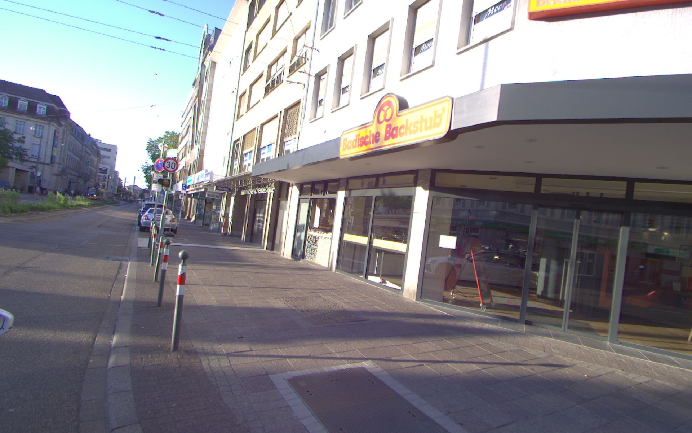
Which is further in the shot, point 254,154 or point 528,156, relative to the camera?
point 254,154

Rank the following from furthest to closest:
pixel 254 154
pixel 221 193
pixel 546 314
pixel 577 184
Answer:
pixel 221 193 → pixel 254 154 → pixel 546 314 → pixel 577 184

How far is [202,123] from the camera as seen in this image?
1449 inches

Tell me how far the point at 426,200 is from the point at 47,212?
22319 millimetres

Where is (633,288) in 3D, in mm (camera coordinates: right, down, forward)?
(8284, 1744, 10312)

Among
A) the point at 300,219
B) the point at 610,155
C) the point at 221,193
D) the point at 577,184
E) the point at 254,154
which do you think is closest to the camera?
the point at 610,155

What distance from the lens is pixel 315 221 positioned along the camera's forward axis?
40.5 ft

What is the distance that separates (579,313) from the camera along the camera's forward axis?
27.8ft

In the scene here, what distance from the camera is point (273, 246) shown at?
1625 centimetres

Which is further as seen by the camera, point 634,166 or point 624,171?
point 624,171

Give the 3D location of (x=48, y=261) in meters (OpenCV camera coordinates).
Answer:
(-6.15, 0.69, 7.32)

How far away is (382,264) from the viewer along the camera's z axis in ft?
34.7

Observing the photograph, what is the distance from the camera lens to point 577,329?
6.02 metres

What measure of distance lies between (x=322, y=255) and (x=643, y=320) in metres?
8.58

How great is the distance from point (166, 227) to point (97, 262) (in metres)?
12.0

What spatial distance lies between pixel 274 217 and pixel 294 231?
321 cm

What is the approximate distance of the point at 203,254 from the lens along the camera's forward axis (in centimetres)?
1164

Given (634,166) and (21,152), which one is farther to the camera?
(21,152)

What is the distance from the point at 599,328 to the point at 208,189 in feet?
72.5

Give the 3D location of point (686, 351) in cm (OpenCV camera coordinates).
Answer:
(561, 199, 590)

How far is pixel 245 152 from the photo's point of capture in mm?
22398

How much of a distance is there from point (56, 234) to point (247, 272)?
791 centimetres

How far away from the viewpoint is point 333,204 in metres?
12.7
